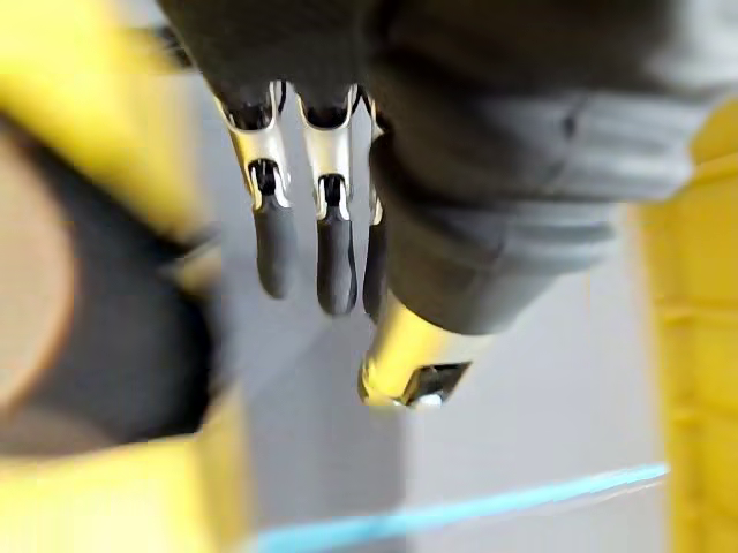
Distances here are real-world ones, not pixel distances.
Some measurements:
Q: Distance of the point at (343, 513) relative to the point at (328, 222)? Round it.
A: Best guess: 0.76 m.
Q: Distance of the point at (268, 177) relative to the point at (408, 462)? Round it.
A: Best guess: 0.76 m.
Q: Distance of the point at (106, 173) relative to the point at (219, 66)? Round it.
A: Best guess: 0.15 m.
